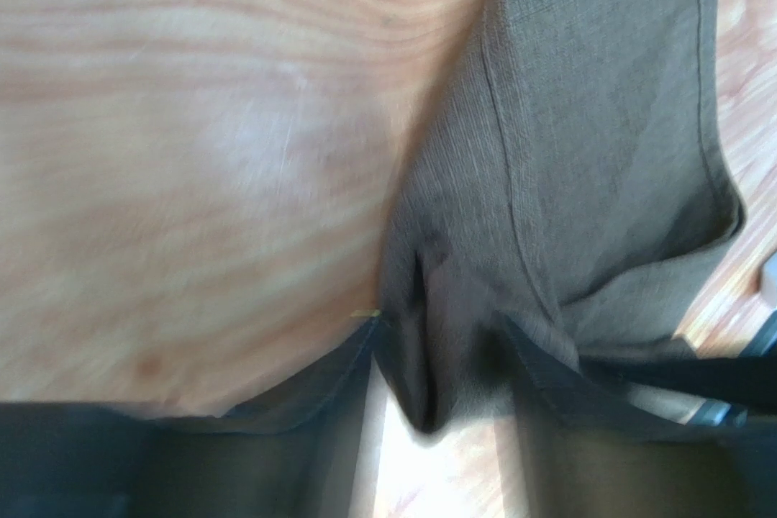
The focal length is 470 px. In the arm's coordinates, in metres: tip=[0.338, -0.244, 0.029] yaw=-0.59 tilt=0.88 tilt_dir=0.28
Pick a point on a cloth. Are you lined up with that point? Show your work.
Cloth: pixel (566, 225)
Spot straight below the gripper: (416, 311)
Gap right in the picture ≈ 0.083 m
Gap up in the picture ≈ 0.021 m
Picture right, in the arm's axes = (cos(yaw), sin(yaw)) = (cos(-0.59), sin(-0.59)) = (0.831, -0.556)
Picture up, in the arm's axes = (-sin(yaw), cos(yaw)) = (0.556, 0.831)
Move = gap right × picture right + gap up × picture up = 0.083 × (0.831, -0.556) + 0.021 × (0.556, 0.831) = (0.081, -0.029) m
Goal = tip + move = (0.338, -0.244) + (0.081, -0.029) = (0.419, -0.273) m
Distance to move = √(0.081² + (-0.029)²) = 0.086 m
Lined up (within 0.02 m)? 0.086 ≥ 0.02, so no
